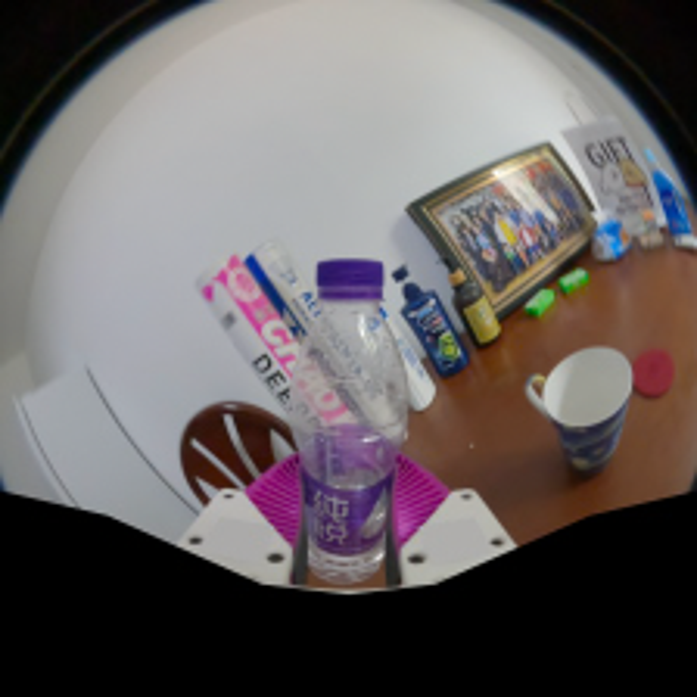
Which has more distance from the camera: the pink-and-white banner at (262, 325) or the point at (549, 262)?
The point at (549, 262)

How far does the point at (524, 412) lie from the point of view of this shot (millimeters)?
312 millimeters

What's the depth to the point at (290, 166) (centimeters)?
56.9 centimeters

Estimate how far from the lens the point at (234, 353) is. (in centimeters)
70.2 centimeters

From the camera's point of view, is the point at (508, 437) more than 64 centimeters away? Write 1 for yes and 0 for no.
0

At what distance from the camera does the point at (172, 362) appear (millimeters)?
712 millimeters

